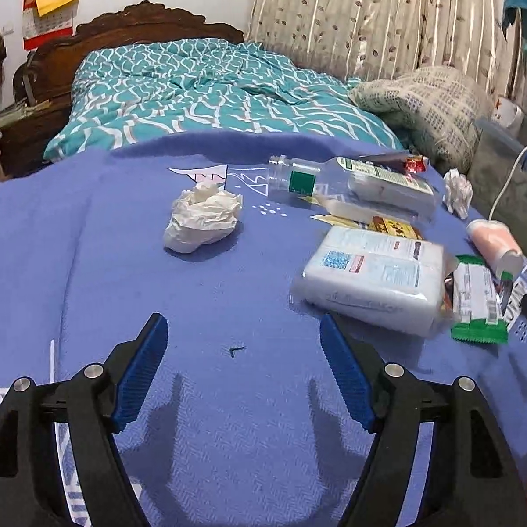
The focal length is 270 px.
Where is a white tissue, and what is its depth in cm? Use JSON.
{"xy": [204, 215], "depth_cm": 20.9}
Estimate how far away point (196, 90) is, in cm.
88.3
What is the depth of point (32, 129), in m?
1.050
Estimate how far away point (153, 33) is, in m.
1.360
